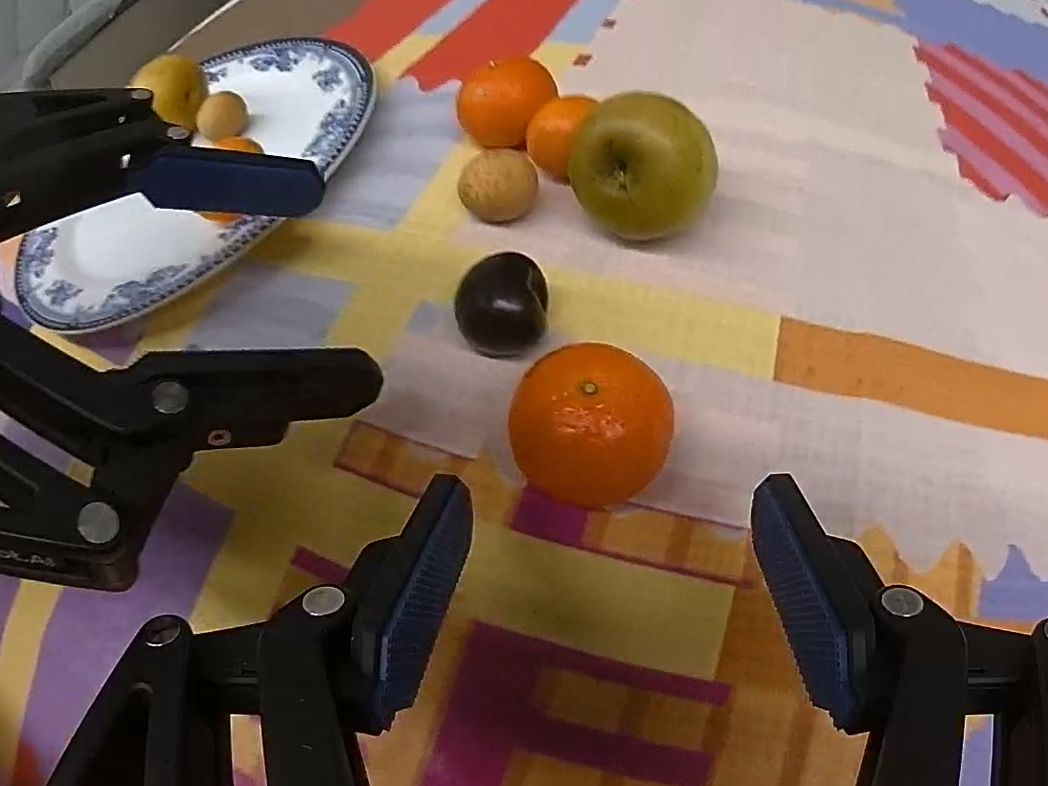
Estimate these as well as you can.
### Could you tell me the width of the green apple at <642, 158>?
about 1.8 inches

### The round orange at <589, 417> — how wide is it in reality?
about 1.5 inches

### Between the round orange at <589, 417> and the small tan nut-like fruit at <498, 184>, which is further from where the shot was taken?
the small tan nut-like fruit

